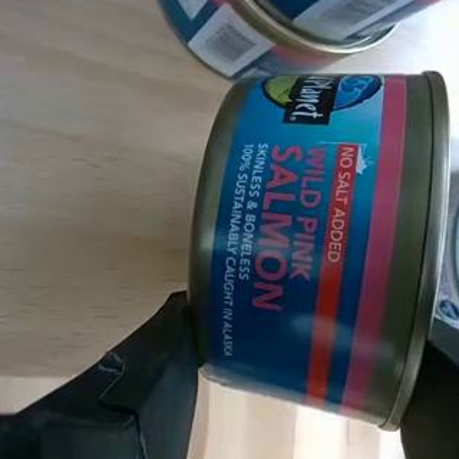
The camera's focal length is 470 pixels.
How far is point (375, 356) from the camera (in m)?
0.084
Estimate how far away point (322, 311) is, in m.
0.084
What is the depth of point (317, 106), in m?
0.092
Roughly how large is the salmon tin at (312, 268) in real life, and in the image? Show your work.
True size ~ 6.8 cm
Opposite edges: (297, 402), (335, 75)
Size in the image = sqrt((335 - 297)**2 + (402 - 75)**2) = 329 px
